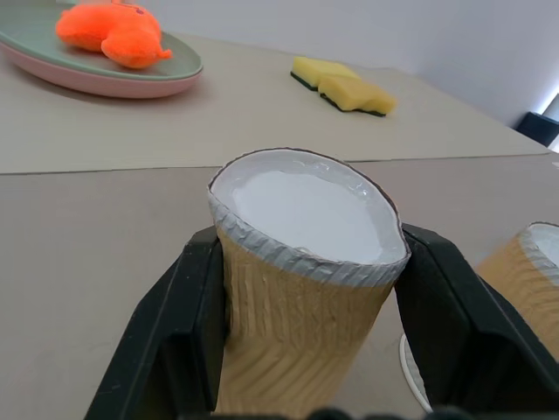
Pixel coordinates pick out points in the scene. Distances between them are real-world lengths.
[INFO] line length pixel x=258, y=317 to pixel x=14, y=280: 13.3cm
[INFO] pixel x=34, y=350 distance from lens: 13.0cm
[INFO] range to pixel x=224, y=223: 7.7cm
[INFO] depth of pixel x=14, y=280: 15.0cm
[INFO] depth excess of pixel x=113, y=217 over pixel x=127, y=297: 3.9cm
